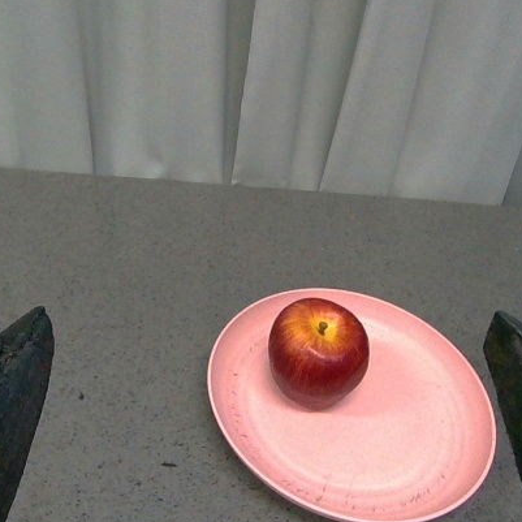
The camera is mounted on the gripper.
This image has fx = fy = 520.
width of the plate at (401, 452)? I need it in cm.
22.2
